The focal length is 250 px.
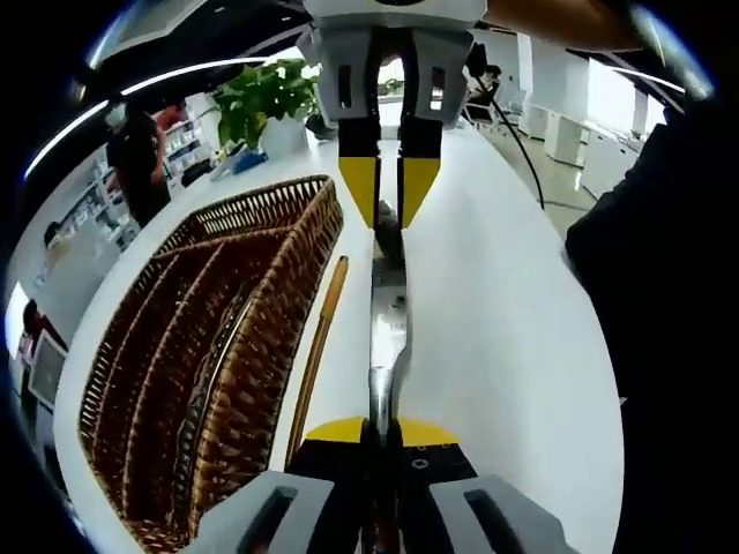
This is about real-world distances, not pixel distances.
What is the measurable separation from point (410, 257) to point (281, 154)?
0.612 m

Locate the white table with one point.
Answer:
(495, 334)

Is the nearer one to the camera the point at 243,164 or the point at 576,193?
the point at 243,164

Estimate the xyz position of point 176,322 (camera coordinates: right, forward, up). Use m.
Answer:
(-0.154, 0.131, -0.016)

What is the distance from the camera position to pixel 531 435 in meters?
0.103

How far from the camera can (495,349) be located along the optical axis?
0.142 metres

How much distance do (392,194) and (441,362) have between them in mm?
225

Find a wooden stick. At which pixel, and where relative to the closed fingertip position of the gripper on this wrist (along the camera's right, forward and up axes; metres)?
(313,351), offset (-0.045, 0.032, 0.016)

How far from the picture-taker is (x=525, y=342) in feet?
0.461

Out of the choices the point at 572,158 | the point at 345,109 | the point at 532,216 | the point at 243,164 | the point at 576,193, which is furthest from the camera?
the point at 572,158

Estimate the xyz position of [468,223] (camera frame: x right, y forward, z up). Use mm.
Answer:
(84, 227, 77)

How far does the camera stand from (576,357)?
125 mm

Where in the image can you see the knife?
(386,322)

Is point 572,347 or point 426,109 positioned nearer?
point 426,109

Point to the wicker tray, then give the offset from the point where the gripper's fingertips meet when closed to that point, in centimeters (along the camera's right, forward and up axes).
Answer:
(196, 345), offset (-14.7, 2.6, 1.4)

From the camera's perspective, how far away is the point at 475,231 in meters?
0.218

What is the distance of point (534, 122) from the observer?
2.444 meters

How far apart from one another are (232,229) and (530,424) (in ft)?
1.270

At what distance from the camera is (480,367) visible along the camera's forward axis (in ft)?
0.446

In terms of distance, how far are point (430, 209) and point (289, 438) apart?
0.247 m

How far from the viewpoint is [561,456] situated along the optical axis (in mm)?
90
